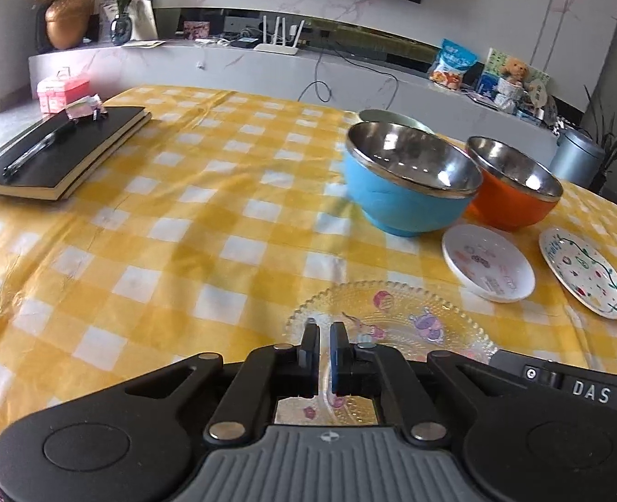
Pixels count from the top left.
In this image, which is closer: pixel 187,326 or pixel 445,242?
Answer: pixel 187,326
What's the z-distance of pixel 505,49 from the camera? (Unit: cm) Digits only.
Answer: 129.3
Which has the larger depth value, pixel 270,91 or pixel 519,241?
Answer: pixel 270,91
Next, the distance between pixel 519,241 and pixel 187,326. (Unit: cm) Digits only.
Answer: 33.0
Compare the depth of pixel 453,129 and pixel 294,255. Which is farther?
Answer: pixel 453,129
